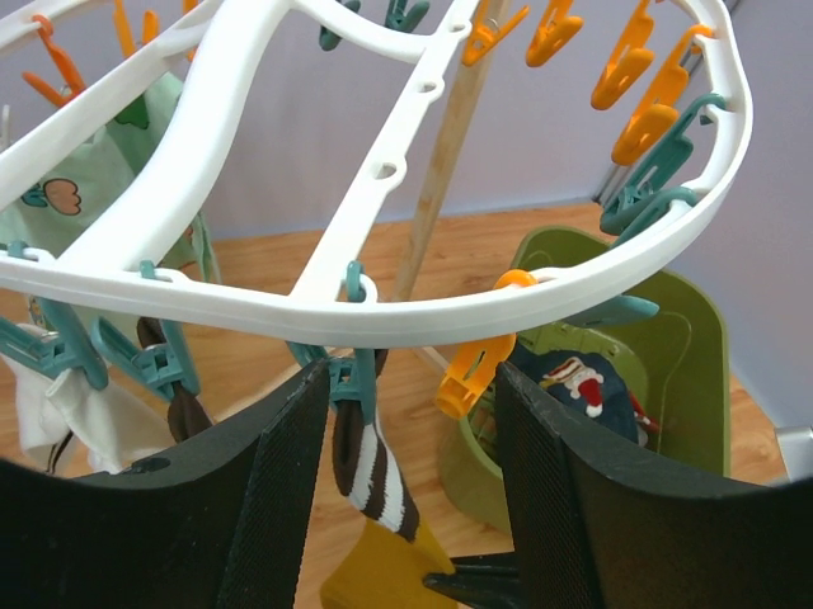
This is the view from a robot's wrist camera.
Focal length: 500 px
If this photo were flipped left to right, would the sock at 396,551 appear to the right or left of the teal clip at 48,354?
Left
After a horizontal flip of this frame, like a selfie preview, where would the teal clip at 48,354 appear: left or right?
Right
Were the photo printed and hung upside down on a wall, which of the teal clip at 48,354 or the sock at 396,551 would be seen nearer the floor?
The teal clip
